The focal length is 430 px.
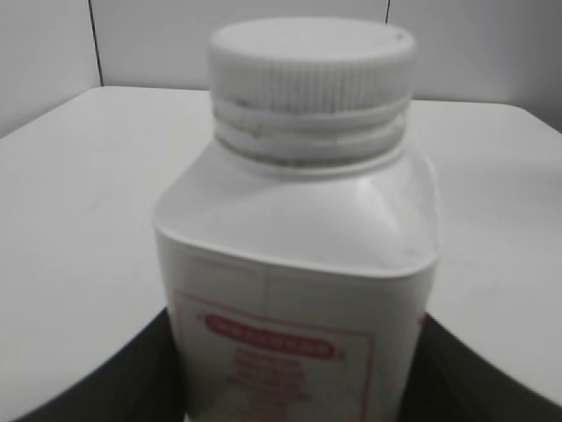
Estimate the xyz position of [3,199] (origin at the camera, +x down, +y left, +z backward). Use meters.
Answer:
(0.000, 0.209, -0.326)

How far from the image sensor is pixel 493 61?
59.4cm

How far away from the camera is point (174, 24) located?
60.3 cm

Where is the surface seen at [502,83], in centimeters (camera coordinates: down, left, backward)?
(-16.1, -30.6, -60.8)

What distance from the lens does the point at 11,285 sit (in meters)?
0.253

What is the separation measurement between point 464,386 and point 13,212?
32.2cm

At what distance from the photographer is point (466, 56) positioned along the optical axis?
59.2 centimetres

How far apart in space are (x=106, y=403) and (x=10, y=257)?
23.2 centimetres

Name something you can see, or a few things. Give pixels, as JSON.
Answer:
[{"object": "bottle", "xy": [299, 264]}, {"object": "cap", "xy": [312, 66]}]

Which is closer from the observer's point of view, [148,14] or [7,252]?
[7,252]

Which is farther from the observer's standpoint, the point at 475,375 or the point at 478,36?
the point at 478,36

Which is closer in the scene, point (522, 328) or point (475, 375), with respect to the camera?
point (475, 375)

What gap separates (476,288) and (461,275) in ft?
0.040

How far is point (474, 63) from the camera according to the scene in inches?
23.47

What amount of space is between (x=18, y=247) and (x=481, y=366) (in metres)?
0.288

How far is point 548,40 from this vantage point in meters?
0.575

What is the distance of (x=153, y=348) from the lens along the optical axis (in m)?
0.104

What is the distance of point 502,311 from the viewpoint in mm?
247
